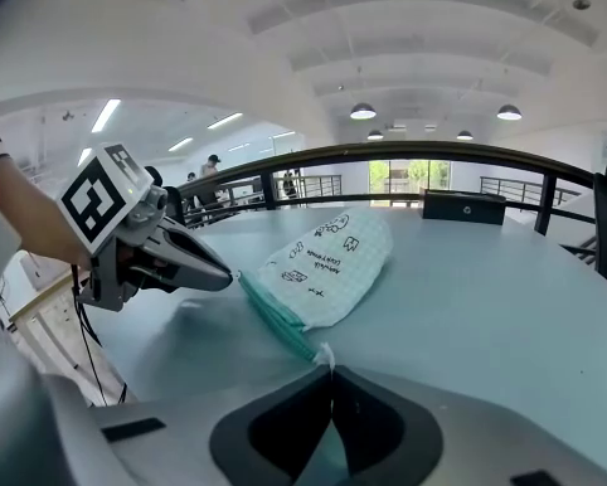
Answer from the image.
Need the closer of pixel 323,335 and pixel 427,243 to the camera. Pixel 323,335
Depth reading at pixel 286,111? 4.375 m
I'm trying to figure out if pixel 461,277 or pixel 495,369 is closer to the camera. Which? Pixel 495,369
Where along the depth axis is pixel 304,224, counting from the camera? 0.580 m
